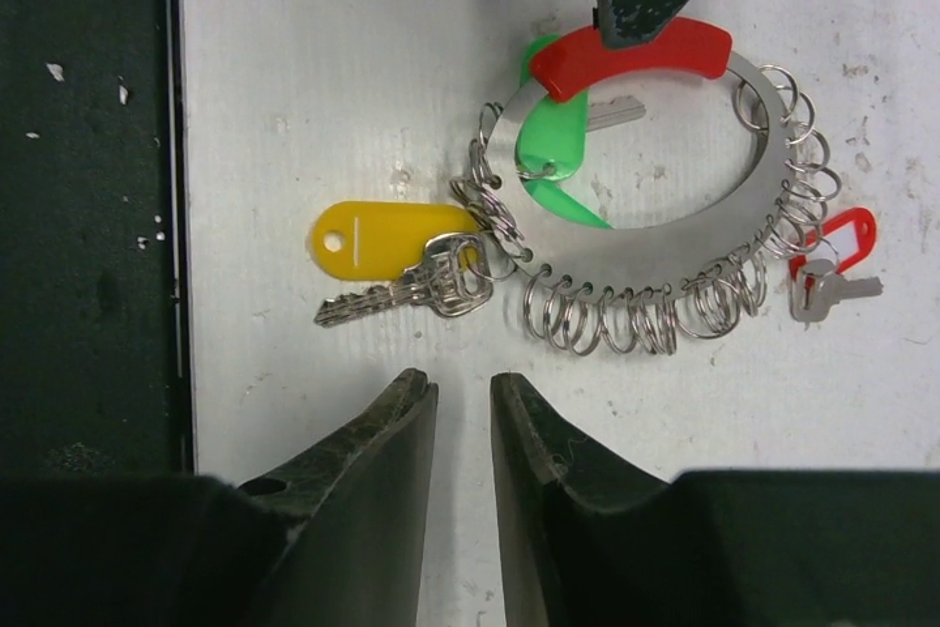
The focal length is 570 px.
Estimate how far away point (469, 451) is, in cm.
17.6
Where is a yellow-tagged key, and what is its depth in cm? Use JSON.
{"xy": [371, 235], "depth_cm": 16.3}
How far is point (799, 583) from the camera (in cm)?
3.0
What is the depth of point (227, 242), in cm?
15.2
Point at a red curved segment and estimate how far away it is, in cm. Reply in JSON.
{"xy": [575, 64], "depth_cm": 17.4}
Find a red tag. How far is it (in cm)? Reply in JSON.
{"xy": [851, 241], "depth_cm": 23.0}
